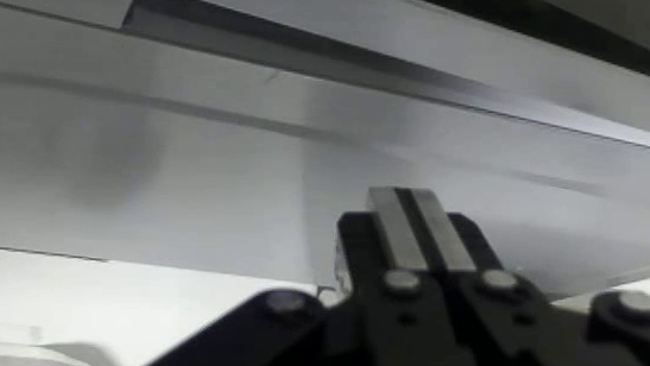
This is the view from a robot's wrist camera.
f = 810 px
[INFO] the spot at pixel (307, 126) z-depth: 10.8 inches
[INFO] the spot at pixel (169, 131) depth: 10.9 inches
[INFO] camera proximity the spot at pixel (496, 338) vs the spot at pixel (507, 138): the spot at pixel (496, 338)
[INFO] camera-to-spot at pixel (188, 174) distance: 12.5 inches
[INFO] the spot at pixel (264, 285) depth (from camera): 19.7 inches
